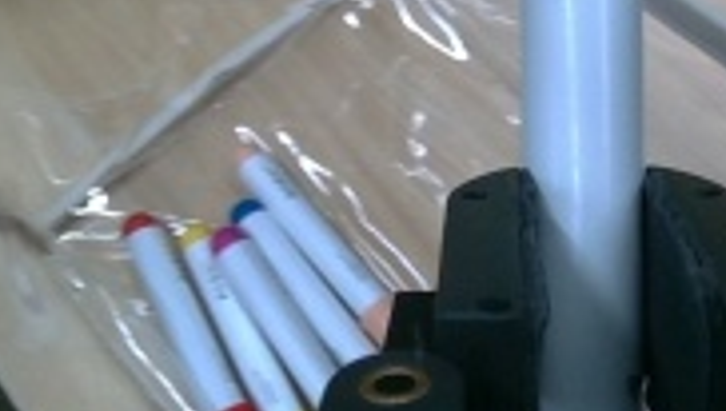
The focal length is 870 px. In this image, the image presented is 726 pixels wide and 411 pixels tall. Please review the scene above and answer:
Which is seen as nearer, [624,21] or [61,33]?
[624,21]

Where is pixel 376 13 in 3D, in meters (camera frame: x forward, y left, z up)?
(0.393, -0.007, 0.086)

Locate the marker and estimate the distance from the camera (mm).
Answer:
[576, 1], 118 mm

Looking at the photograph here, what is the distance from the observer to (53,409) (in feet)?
1.166

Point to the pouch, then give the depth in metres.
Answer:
[325,61], 0.389 metres

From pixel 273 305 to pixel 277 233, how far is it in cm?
2.9

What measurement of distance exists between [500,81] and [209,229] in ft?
0.447

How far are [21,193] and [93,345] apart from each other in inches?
2.98

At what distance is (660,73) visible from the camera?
0.362 meters

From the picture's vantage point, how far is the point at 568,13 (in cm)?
11.8

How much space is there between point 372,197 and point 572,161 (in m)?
0.252

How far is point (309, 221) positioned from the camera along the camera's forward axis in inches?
13.76

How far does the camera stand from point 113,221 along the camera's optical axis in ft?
1.243

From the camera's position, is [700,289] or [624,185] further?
[624,185]

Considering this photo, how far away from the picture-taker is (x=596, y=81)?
0.115 meters

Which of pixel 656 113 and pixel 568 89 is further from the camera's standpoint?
pixel 656 113

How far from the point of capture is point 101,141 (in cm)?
39.3

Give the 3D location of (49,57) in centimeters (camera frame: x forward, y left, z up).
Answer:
(41.1, 13.6, 6.6)

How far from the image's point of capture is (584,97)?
11.4 cm
